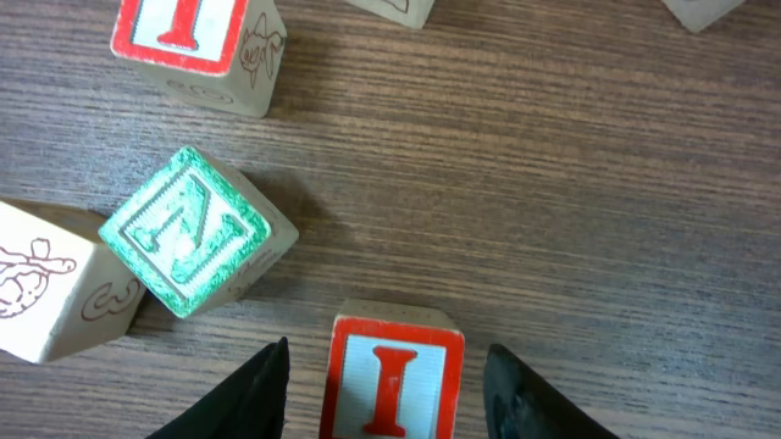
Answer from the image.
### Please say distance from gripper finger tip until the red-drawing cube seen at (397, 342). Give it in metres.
0.012 metres

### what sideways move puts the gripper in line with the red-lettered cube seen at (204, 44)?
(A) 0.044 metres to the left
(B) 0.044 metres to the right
(A) 0.044 metres to the left

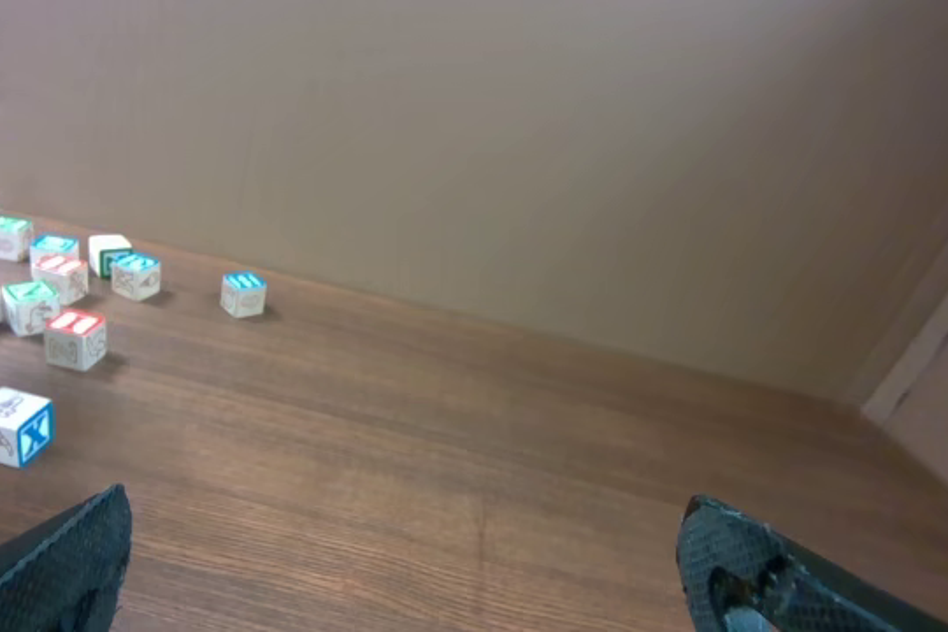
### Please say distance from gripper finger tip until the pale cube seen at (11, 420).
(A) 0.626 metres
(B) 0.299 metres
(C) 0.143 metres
(B) 0.299 metres

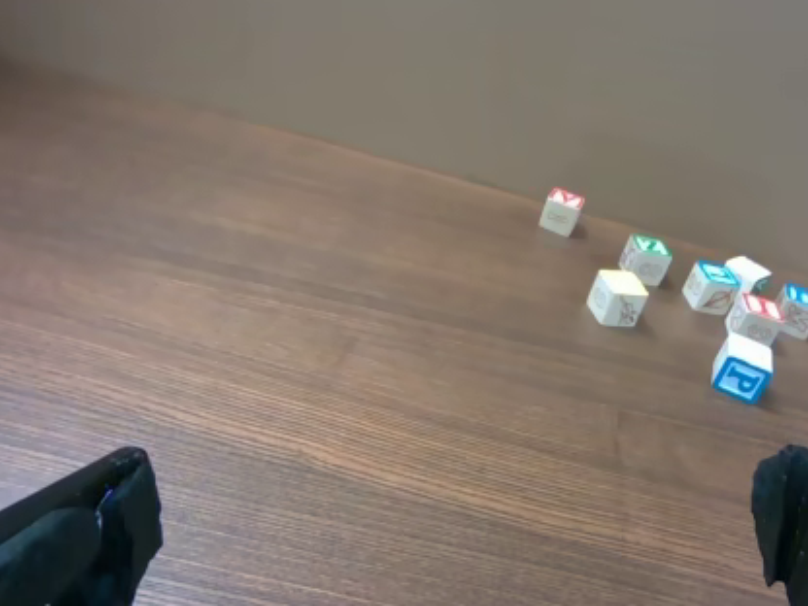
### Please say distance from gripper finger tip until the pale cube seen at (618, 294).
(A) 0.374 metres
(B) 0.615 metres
(A) 0.374 metres

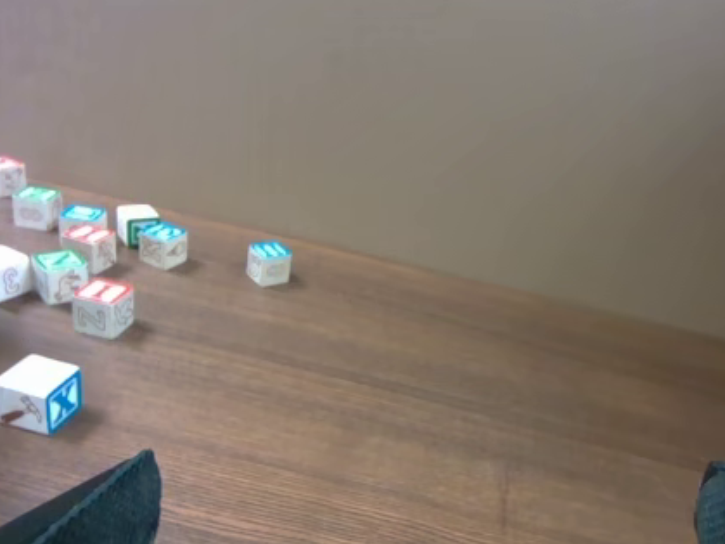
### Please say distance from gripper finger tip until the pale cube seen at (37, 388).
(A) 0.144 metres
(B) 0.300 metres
(B) 0.300 metres

